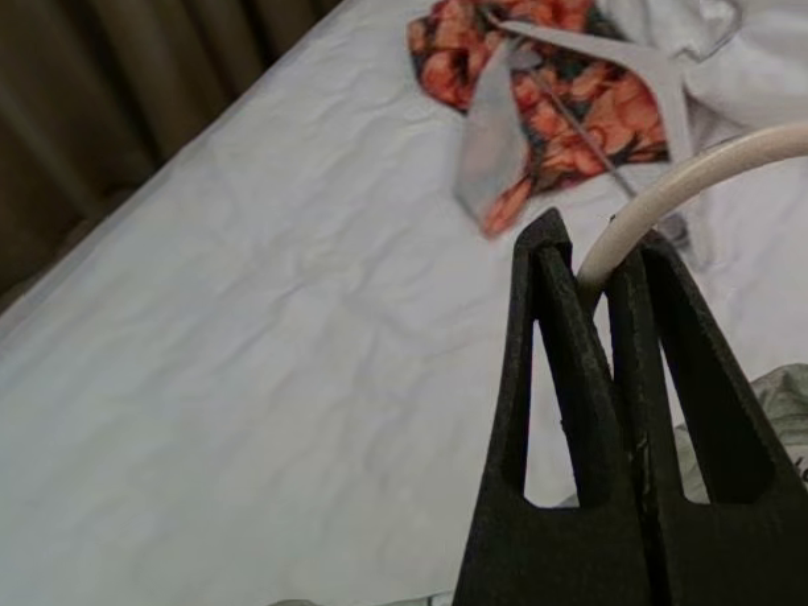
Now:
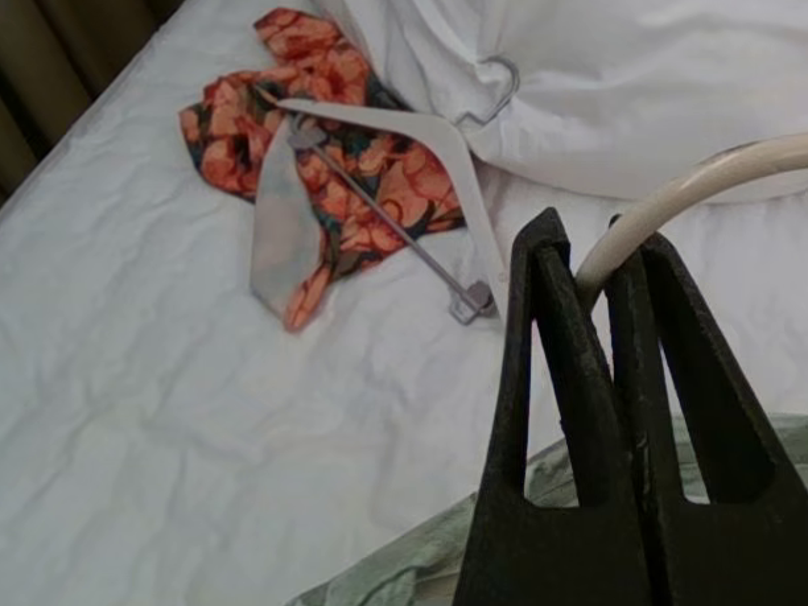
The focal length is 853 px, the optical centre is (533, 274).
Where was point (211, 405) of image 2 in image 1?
[407, 292]
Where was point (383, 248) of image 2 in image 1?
[584, 171]
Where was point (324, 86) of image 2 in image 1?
[545, 12]
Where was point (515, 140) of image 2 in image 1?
[732, 78]
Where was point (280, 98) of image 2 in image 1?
[502, 20]
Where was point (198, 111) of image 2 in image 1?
[426, 24]
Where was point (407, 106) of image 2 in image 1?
[625, 36]
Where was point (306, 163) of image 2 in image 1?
[520, 82]
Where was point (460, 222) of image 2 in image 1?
[663, 155]
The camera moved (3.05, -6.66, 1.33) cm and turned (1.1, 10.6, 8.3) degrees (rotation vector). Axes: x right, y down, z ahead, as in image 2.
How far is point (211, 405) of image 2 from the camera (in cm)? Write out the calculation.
In image 1: (407, 292)
Lens distortion: small
With the camera's turn undone = (407, 292) rotated by (-1.1, -10.6, -8.3) degrees = (245, 340)
Shift in y = 340 − 405 = -65 px
Pixels from centre = 340 − 274 = 66 px
Depth = (focal length × move down − pixels from centre × move ahead) / shift = (853 × (-6.66) − 66 × 1.33) / (-65) = (-5680.98 − 87.78) / (-65) = -5768.76 / (-65) = 88.8 cm
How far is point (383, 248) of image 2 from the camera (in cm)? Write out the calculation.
In image 1: (584, 171)
Lens distortion: small
With the camera's turn undone = (584, 171) rotated by (-1.1, -10.6, -8.3) degrees = (412, 192)
Shift in y = 192 − 248 = -56 px
Pixels from centre = 192 − 274 = -82 px
Depth = (focal length × move down − pixels from centre × move ahead) / shift = (853 × (-6.66) − (-82) × 1.33) / (-56) = (-5680.98 − (-109.06)) / (-56) = -5571.92 / (-56) = 99.5 cm
